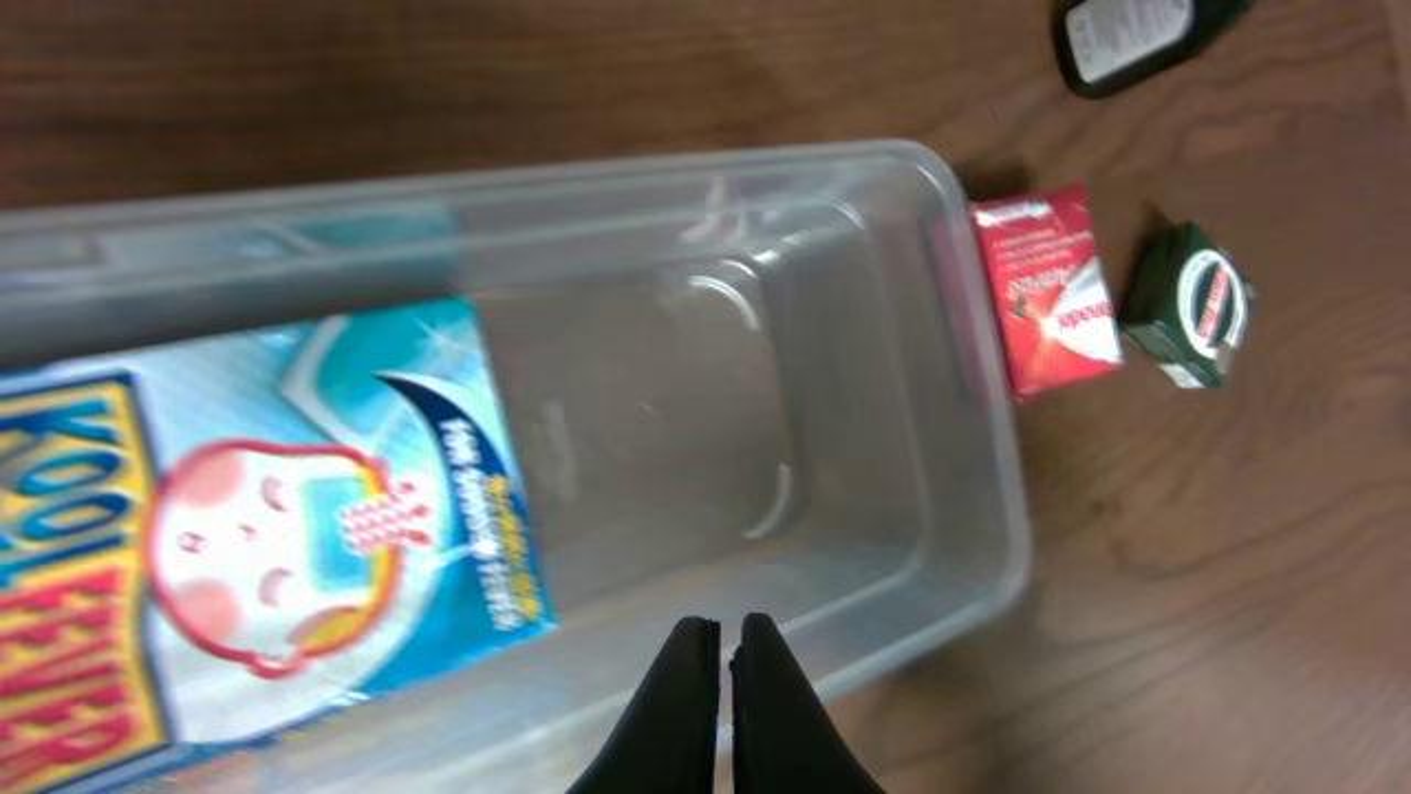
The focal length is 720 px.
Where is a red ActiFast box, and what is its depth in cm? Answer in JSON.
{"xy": [1030, 228], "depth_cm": 29.6}
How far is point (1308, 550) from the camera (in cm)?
44.1
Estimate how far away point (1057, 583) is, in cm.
34.5
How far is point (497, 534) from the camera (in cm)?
20.6
